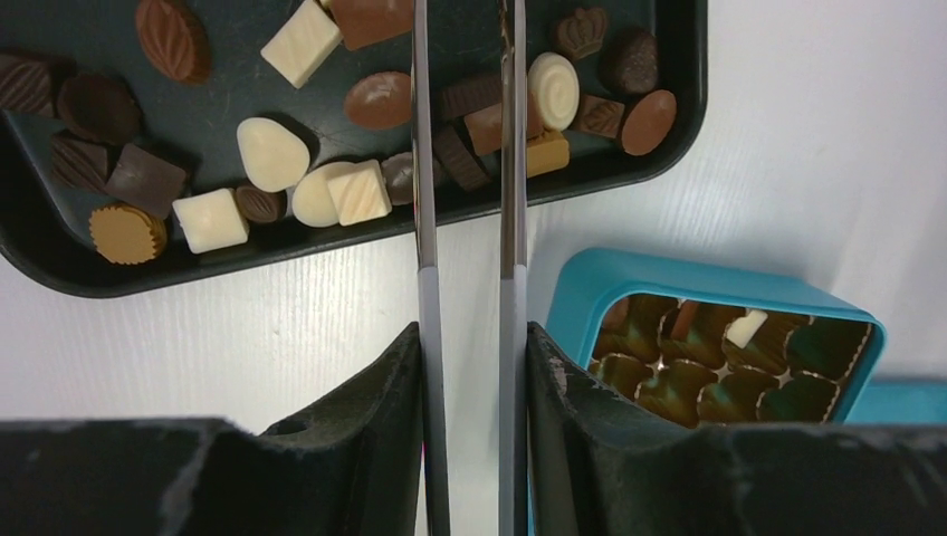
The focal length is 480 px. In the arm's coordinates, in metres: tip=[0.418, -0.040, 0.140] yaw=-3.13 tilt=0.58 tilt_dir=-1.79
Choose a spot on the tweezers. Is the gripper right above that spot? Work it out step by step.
Tweezers: pixel (510, 505)
Where the gripper would land: (442, 232)
Error right in the picture ≈ 0.002 m
Error up in the picture ≈ -0.025 m
Picture right, in the arm's axes = (cos(yaw), sin(yaw)) = (cos(-3.13), sin(-3.13)) = (-1.000, -0.012)
Picture up, in the arm's axes = (-sin(yaw), cos(yaw)) = (0.012, -1.000)
Move = error right × picture right + error up × picture up = 0.002 × (-1.000, -0.012) + (-0.025) × (0.012, -1.000) = (-0.002, 0.025) m
Goal = tip + move = (0.418, -0.040) + (-0.002, 0.025) = (0.416, -0.015) m
Distance to move = √((-0.002)² + 0.025²) = 0.025 m
Lined up (within 0.02 m)? 0.025 ≥ 0.02, so no
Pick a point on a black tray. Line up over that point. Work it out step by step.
Black tray: pixel (77, 28)
Where the gripper would land: (442, 232)
Error right in the picture ≈ -0.158 m
Error up in the picture ≈ 0.101 m
Picture right, in the arm's axes = (cos(yaw), sin(yaw)) = (cos(-3.13), sin(-3.13)) = (-1.000, -0.012)
Picture up, in the arm's axes = (-sin(yaw), cos(yaw)) = (0.012, -1.000)
Move = error right × picture right + error up × picture up = -0.158 × (-1.000, -0.012) + 0.101 × (0.012, -1.000) = (0.159, -0.099) m
Goal = tip + move = (0.418, -0.040) + (0.159, -0.099) = (0.577, -0.139) m
Distance to move = √(0.159² + (-0.099)²) = 0.187 m
Lined up to begin with (within 0.02 m)? 0.187 ≥ 0.02, so no
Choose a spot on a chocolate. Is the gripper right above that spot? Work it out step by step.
Chocolate: pixel (172, 38)
Where the gripper would land: (442, 232)
Error right in the picture ≈ -0.114 m
Error up in the picture ≈ 0.095 m
Picture right, in the arm's axes = (cos(yaw), sin(yaw)) = (cos(-3.13), sin(-3.13)) = (-1.000, -0.012)
Picture up, in the arm's axes = (-sin(yaw), cos(yaw)) = (0.012, -1.000)
Move = error right × picture right + error up × picture up = -0.114 × (-1.000, -0.012) + 0.095 × (0.012, -1.000) = (0.115, -0.094) m
Goal = tip + move = (0.418, -0.040) + (0.115, -0.094) = (0.533, -0.134) m
Distance to move = √(0.115² + (-0.094)²) = 0.149 m
Lined up (within 0.02 m)? 0.149 ≥ 0.02, so no
